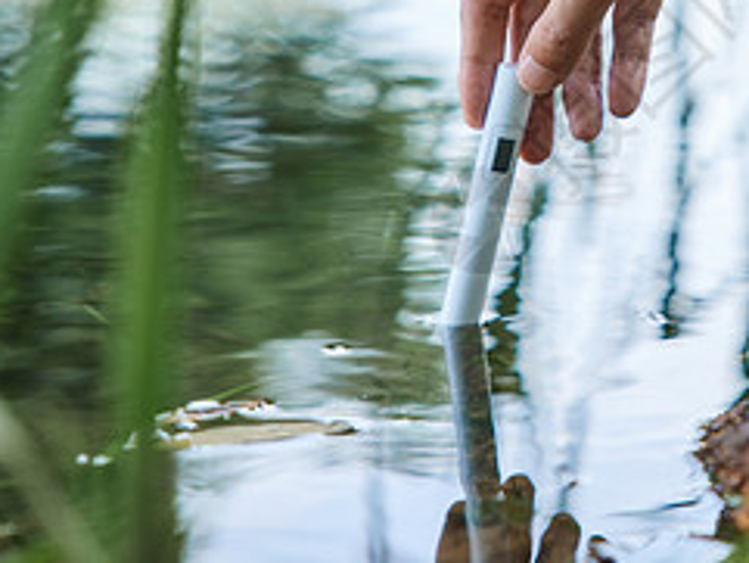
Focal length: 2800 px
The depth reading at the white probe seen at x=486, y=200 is one hundred fifteen centimetres.
